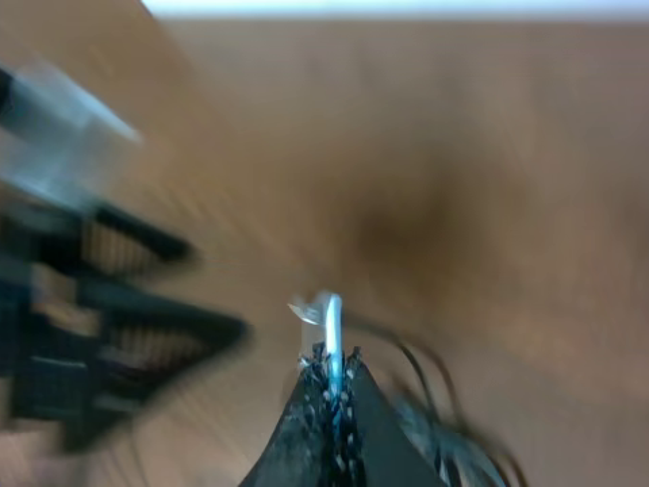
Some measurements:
Along the viewing direction, how far away is the spot at (645, 115) in cm? Just the number. -> 36.5
Work out how far the spot at (100, 407) is from the camera's viewpoint. In cm, please. Just the number. -> 17.1
In terms of distance to the camera, which is greater: the spot at (14, 380) or the spot at (189, 453)? -> spot at (189, 453)
What's the camera depth reading for the spot at (285, 245) in cm? Just the number. -> 46.4
Measure the spot at (645, 115) to the spot at (14, 380), straight line. In cm, please. Just the number. -> 46.3
In this picture, how far from the camera is the spot at (521, 87) in cm? Just the number. -> 43.0
